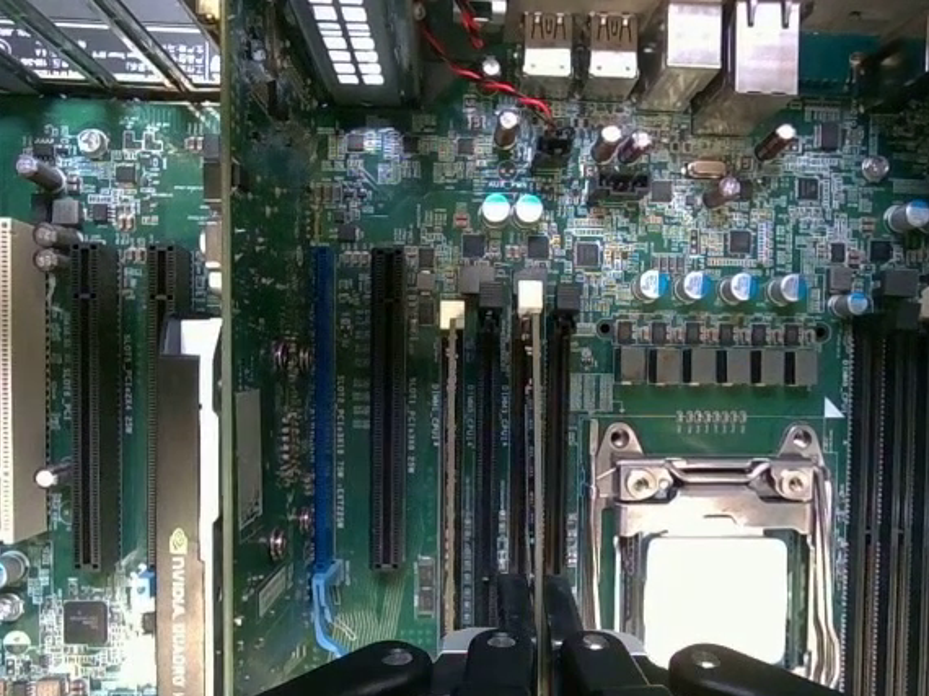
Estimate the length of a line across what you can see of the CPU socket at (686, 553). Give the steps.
Physical span ≈ 7.5 cm
Opposite edges: (589, 552), (833, 555)
Apparent span = √((833 - 589)² + (555 - 552)²) = 244 px
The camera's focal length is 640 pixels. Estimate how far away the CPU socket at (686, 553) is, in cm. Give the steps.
Depth = focal length × physical span / apparent span = 640 × 7.5 / 244 = 19.7 cm
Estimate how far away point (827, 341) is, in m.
0.193
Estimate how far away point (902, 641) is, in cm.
19.5
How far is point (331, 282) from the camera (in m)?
0.184
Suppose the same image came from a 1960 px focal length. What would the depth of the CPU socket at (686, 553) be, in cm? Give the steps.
Depth = focal length × physical span / apparent span = 1960 × 7.5 / 244 = 60.2 cm
